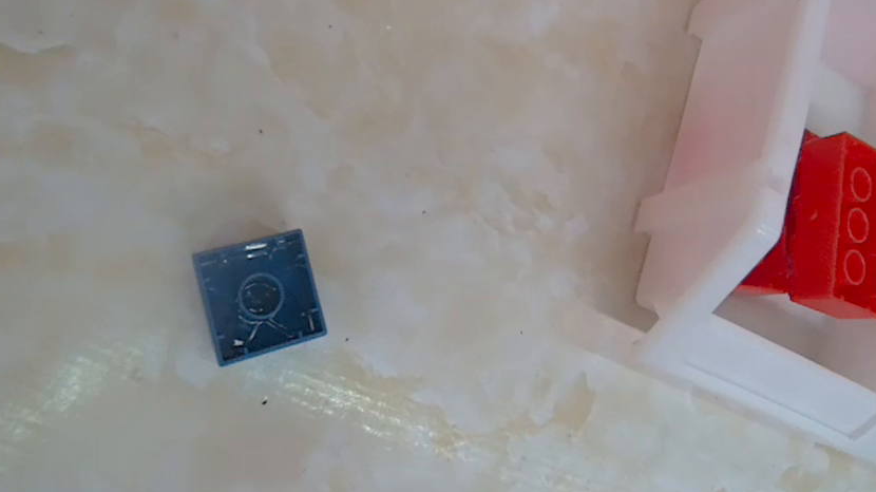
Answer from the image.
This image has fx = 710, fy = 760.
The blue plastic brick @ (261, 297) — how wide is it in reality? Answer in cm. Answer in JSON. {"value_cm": 3.2}
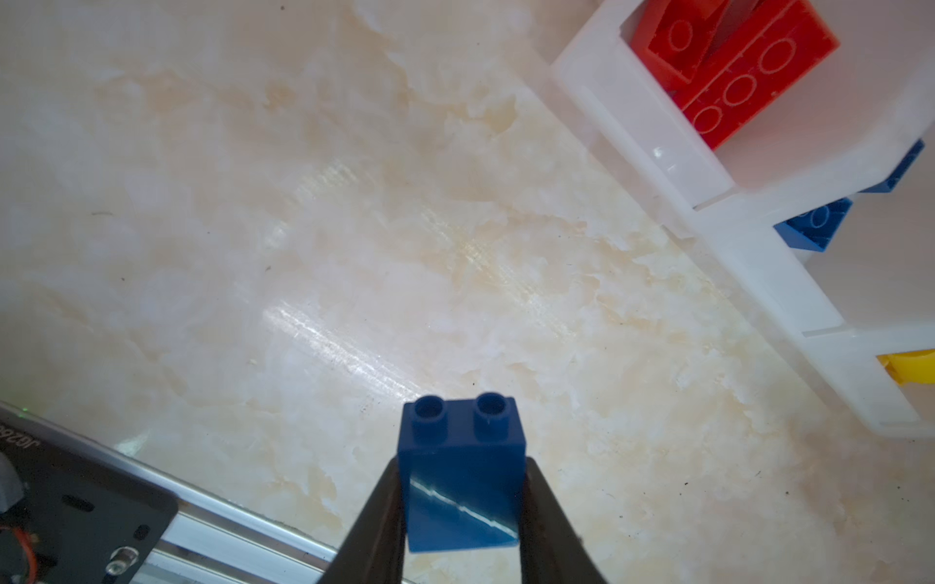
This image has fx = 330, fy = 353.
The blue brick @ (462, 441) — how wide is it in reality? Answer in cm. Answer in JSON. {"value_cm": 3.1}
